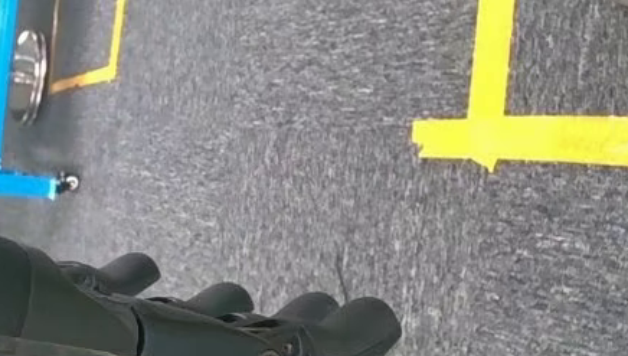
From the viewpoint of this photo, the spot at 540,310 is 43.4 centimetres away.
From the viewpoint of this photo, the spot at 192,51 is 78.9 centimetres away.
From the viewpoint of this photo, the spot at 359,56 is 57.0 centimetres away.
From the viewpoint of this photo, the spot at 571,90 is 42.7 centimetres away.
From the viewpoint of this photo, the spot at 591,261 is 41.3 centimetres away.
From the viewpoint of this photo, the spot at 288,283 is 61.8 centimetres away.
